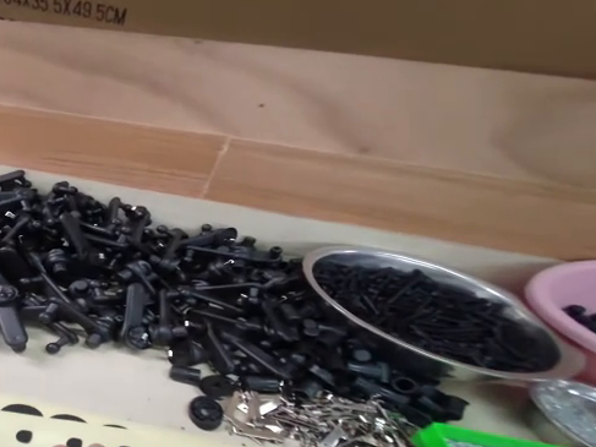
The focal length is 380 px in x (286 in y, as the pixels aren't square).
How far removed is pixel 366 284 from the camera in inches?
26.26

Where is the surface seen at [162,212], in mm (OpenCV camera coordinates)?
(-189, -32, 602)

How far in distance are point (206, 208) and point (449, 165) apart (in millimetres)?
279

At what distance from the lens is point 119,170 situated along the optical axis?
55.8cm

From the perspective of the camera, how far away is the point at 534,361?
0.572 m

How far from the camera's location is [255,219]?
0.637 metres

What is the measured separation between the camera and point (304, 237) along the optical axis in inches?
26.03

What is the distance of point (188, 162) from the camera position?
576 mm

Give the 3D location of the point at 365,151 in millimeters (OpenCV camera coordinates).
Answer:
(67, -114, 605)

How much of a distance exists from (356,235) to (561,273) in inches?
9.97

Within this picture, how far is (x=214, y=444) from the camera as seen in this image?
0.316m

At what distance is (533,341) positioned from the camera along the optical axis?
62.1 cm

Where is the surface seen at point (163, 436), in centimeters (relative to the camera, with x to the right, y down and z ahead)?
(-9.4, 24.1, 29.6)

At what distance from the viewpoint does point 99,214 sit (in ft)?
1.791
